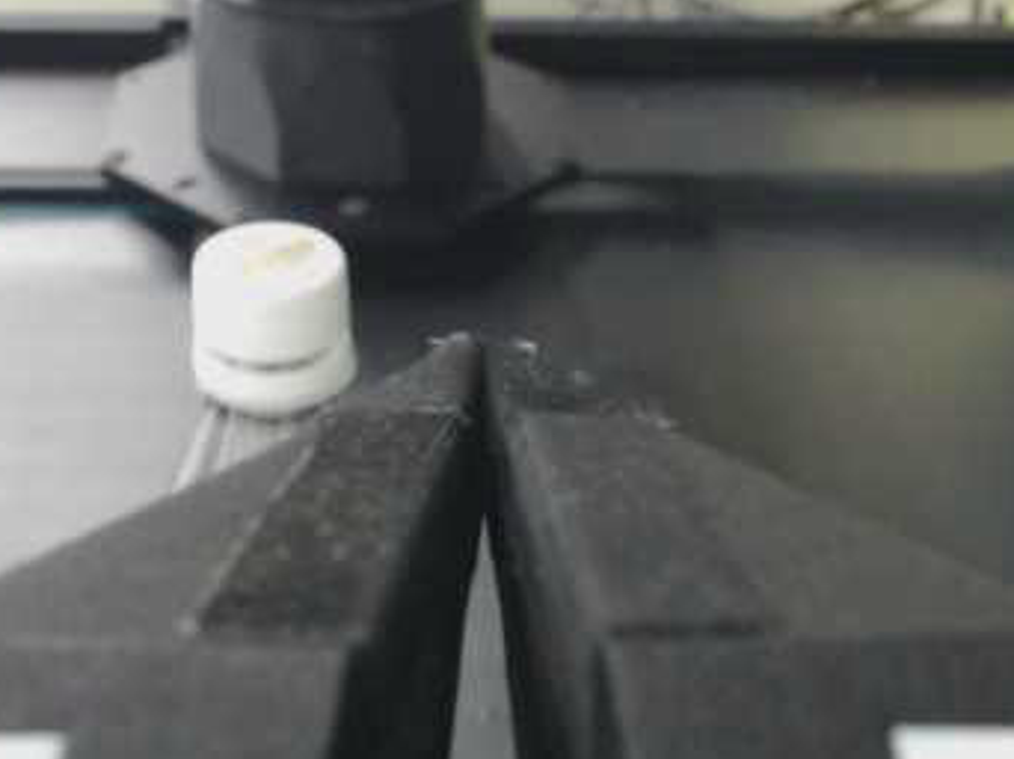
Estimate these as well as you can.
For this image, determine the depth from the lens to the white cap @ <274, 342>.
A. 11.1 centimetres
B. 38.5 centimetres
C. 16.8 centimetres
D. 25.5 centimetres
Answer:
B. 38.5 centimetres
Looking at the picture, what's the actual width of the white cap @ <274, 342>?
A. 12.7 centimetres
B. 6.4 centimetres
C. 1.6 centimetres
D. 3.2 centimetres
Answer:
D. 3.2 centimetres
